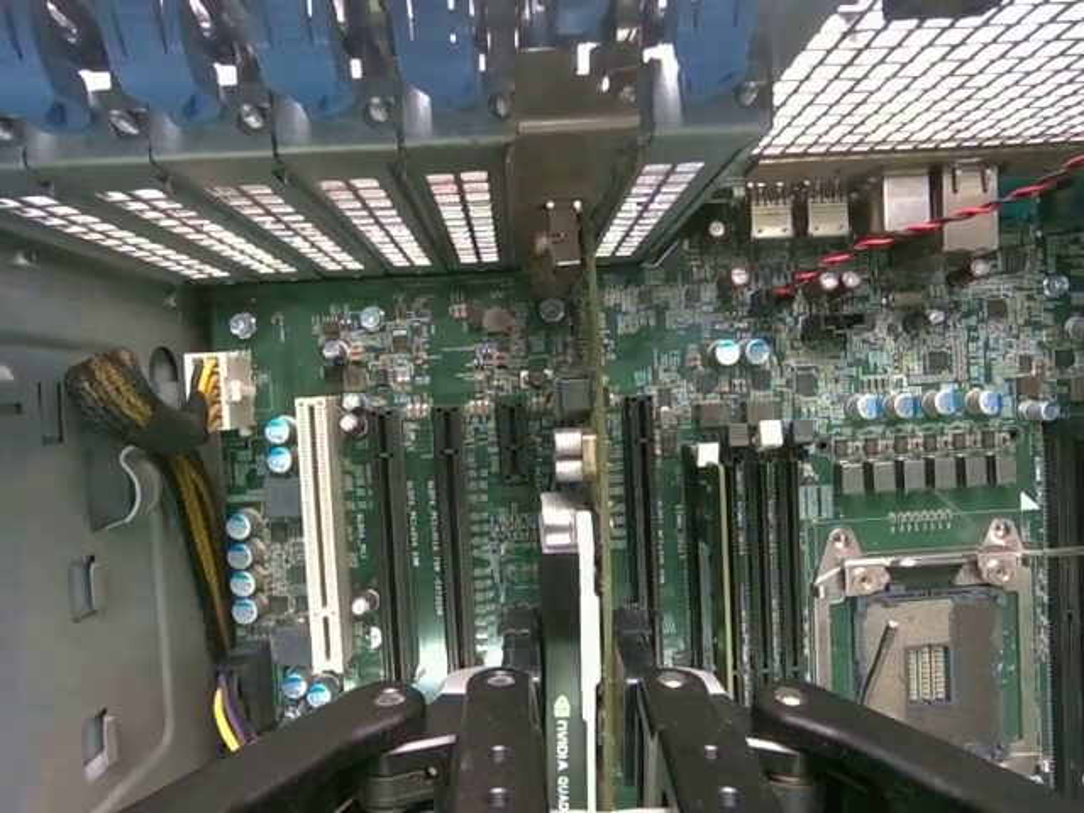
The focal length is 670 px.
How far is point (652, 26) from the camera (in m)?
0.101
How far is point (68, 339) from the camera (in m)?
0.156
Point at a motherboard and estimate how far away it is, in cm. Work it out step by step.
Pixel: (818, 470)
Opposite edges: (226, 492), (1067, 492)
Size in the image = 1067 - 226 = 841 px
Physical size ≈ 28.2 cm
Distance from the camera = focal length * physical size / size in the image = 670 * 28.2 / 841 = 22.5 cm
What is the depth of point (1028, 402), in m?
0.224
